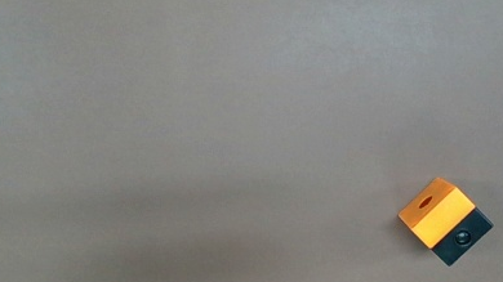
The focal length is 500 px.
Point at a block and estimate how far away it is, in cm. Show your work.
Position in the image: (445, 220)
Edges: (419, 193), (470, 246)
Apparent size = √((470 - 419)² + (246 - 193)²) = 74 px
Physical size ≈ 8.9 cm
Depth = focal length · physical size / apparent size = 500 · 8.9 / 74 = 60.1 cm
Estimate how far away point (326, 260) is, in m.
0.660
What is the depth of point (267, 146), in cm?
64.2
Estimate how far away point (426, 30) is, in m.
0.614
